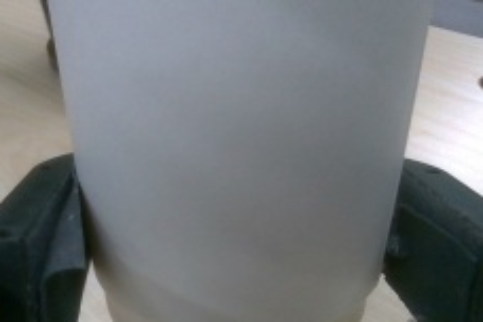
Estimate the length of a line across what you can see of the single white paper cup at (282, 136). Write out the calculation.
Real size: about 5.2 cm
Opposite edges: (73, 136), (407, 136)
Size in the image = 407 - 73 = 334 px
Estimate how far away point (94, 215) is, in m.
0.078
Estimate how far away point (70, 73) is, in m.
0.068
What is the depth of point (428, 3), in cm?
6.4
